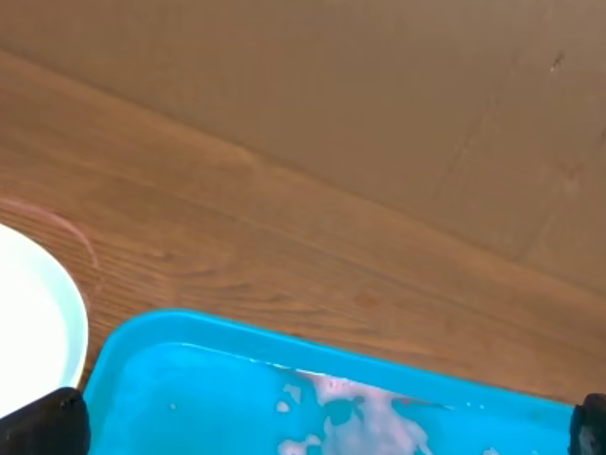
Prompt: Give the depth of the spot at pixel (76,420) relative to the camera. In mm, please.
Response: 93

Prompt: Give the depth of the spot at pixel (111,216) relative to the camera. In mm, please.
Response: 406

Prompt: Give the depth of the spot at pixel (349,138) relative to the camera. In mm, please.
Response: 607

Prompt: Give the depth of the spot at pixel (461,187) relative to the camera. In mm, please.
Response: 620

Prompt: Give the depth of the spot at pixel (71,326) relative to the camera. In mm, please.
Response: 276

